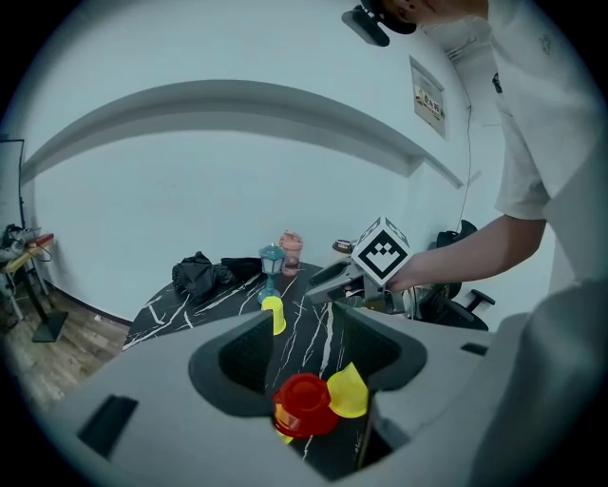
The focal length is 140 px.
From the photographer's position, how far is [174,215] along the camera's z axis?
1.791 feet

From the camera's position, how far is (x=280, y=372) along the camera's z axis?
0.225 m

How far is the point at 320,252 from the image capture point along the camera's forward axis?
2.673 ft

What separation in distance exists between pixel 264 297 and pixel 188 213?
0.551 m

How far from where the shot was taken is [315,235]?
2.542ft

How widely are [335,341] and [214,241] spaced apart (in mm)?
672

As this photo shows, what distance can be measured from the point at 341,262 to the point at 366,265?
0.100 meters

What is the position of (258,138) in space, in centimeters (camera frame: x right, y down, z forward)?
(-21.6, -46.7, 55.5)

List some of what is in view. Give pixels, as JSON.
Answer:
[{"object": "red cup", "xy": [305, 404]}, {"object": "yellow cup", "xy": [349, 390]}]

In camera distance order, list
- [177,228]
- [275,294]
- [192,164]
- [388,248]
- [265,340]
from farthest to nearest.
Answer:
[177,228] → [192,164] → [275,294] → [388,248] → [265,340]

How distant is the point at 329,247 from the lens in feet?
2.691

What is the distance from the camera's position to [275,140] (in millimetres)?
576

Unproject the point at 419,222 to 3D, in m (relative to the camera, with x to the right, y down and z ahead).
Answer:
(0.792, -0.130, 0.849)

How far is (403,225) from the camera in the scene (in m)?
0.902

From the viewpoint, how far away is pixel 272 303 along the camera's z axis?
1.050 ft

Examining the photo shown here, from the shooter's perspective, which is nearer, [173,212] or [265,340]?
[265,340]

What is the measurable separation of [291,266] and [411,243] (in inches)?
34.50

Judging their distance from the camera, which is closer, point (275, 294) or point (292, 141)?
point (275, 294)
